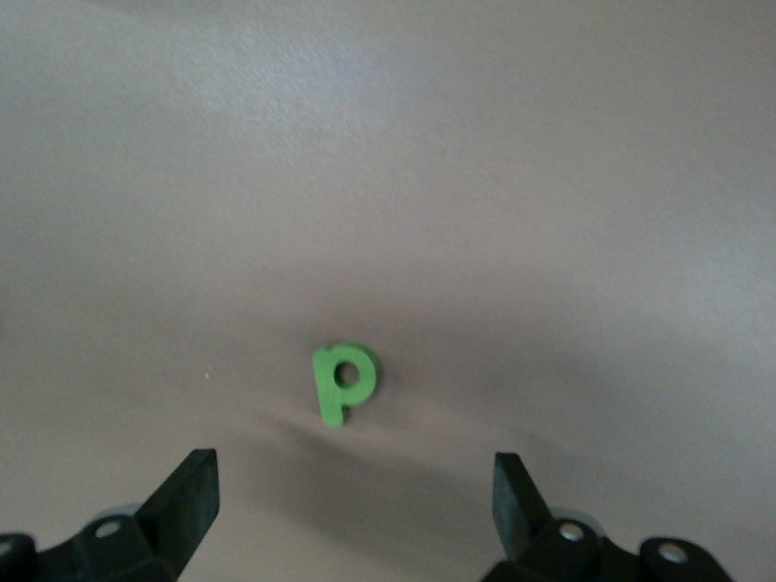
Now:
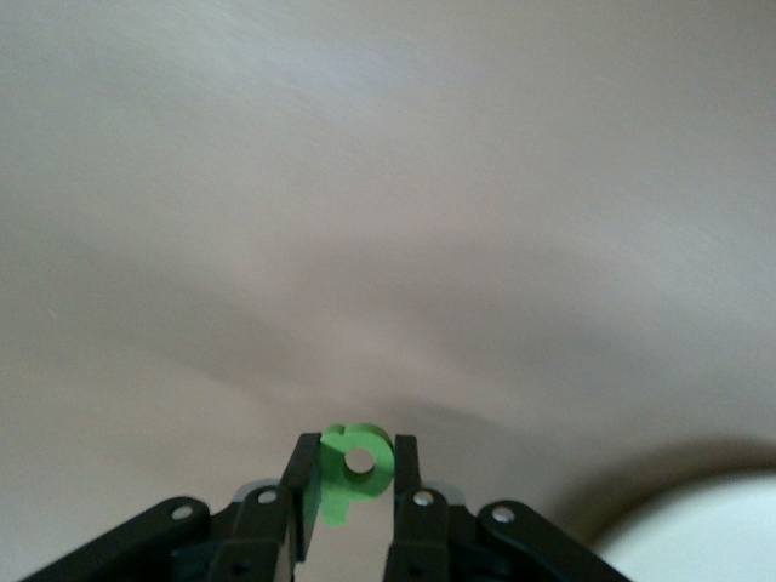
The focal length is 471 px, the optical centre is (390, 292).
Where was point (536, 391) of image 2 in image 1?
[748, 454]
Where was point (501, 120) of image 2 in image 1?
[721, 157]
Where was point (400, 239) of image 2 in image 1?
[603, 286]
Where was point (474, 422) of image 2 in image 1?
[675, 489]
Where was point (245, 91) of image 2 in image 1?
[439, 127]
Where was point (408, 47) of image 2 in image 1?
[622, 80]
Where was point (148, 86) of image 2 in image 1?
[331, 122]
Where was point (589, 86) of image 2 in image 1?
out of view
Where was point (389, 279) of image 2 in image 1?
[588, 330]
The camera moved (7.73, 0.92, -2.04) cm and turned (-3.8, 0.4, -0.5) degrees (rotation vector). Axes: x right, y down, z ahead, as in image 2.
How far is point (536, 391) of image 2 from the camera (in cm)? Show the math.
Same point in image 1: (748, 454)
Lens distortion: small
Without the rotation = (748, 454) rotated by (3.8, -0.4, 0.5) degrees = (734, 422)
Parallax in x = 734 - 536 = 198 px
Pixels from centre = 734 - 390 = 344 px
Depth = (focal length × move right - pixels from centre × move ahead) / parallax = (471 × 7.73 - 344 × (-2.04)) / 198 = (3640.83 - (-701.76)) / 198 = 4342.59 / 198 = 21.9 cm
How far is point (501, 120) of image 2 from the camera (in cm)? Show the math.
Same point in image 1: (721, 157)
Lens distortion: small
Without the rotation = (721, 157) rotated by (3.8, -0.4, 0.5) degrees = (724, 126)
Parallax in x = 724 - 501 = 223 px
Pixels from centre = 724 - 390 = 334 px
Depth = (focal length × move right - pixels from centre × move ahead) / parallax = (471 × 7.73 - 334 × (-2.04)) / 223 = (3640.83 - (-681.36)) / 223 = 4322.19 / 223 = 19.4 cm
